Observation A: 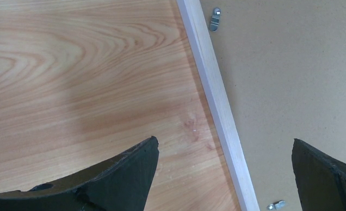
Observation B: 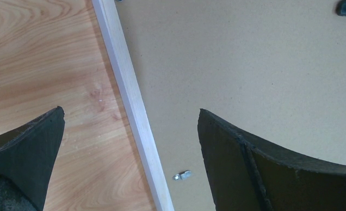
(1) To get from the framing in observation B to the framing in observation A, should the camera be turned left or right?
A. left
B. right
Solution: A
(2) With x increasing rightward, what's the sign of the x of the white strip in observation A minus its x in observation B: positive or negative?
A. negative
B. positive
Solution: B
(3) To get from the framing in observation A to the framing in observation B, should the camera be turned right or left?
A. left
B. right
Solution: B
